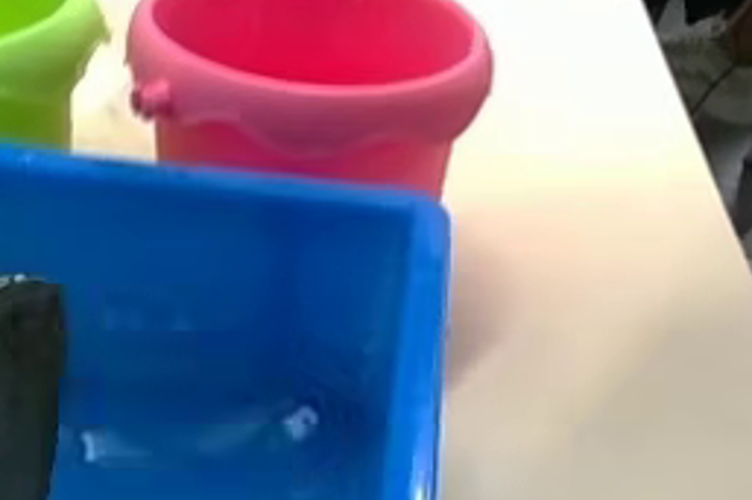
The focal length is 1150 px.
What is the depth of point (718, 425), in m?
0.366
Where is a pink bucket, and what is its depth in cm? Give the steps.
Position in the image: (390, 97)
Endpoints: (126, 47), (486, 91)
Apparent size = √((486 − 126)² + (91 − 47)²) = 363 px
Actual size ≈ 10.7 cm
Distance from the camera = focal length × actual size / apparent size = 1150 × 10.7 / 363 = 33.9 cm
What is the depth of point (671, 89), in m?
0.563
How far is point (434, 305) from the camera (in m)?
0.255
